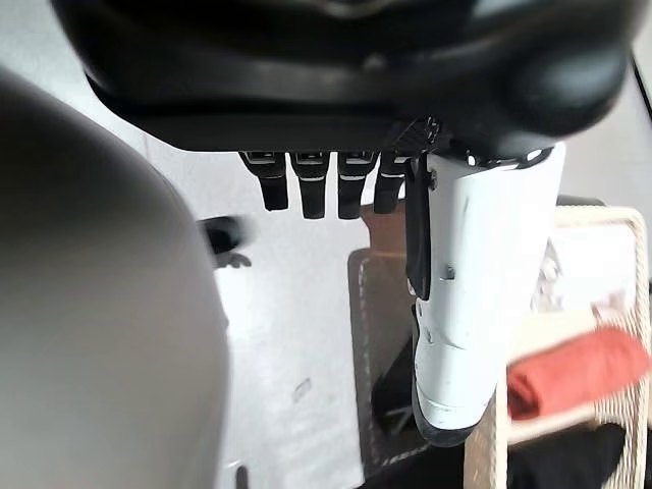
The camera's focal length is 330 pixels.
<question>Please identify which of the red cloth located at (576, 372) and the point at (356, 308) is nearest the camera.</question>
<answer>The red cloth located at (576, 372).</answer>
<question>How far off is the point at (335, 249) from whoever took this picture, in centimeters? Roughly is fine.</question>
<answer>~70 cm.</answer>
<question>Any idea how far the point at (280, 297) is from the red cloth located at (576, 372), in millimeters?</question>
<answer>~490 mm.</answer>
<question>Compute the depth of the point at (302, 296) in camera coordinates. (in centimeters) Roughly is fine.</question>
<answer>~68 cm.</answer>
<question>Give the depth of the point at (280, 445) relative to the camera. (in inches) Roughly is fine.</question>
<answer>~26 in.</answer>
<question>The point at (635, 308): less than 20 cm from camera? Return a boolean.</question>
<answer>False</answer>
